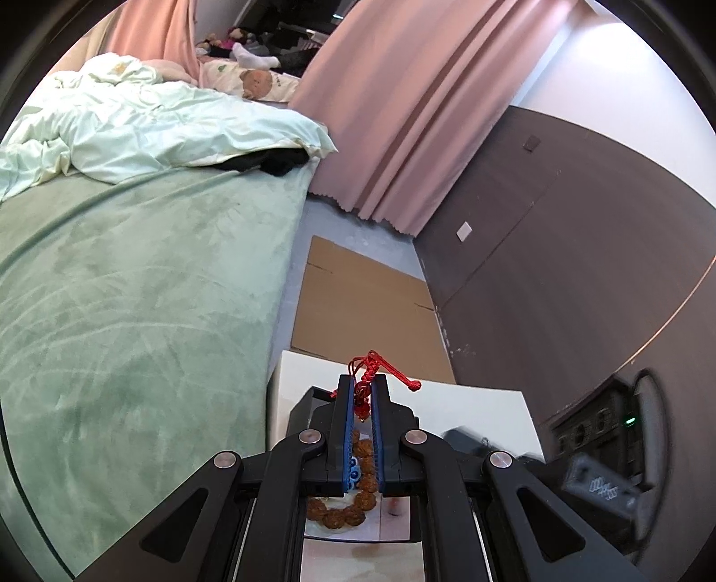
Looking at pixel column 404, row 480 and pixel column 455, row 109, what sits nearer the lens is pixel column 404, row 480.
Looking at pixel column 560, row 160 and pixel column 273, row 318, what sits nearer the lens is pixel column 273, row 318.
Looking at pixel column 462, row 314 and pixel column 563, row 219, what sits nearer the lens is pixel column 563, row 219.
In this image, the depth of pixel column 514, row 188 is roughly 40.9 in.
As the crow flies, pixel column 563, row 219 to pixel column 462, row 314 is 24.1 in.
